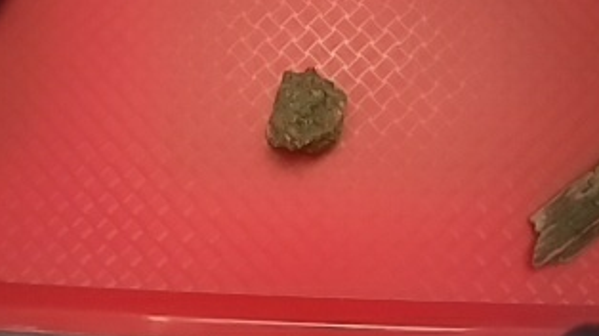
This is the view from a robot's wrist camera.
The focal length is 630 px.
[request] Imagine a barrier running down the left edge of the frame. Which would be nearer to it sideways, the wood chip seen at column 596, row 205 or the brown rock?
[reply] the brown rock
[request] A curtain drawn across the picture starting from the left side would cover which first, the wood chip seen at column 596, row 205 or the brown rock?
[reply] the brown rock
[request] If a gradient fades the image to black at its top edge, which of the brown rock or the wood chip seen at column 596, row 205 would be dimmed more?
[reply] the brown rock
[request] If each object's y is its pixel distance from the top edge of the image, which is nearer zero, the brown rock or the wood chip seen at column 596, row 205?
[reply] the brown rock
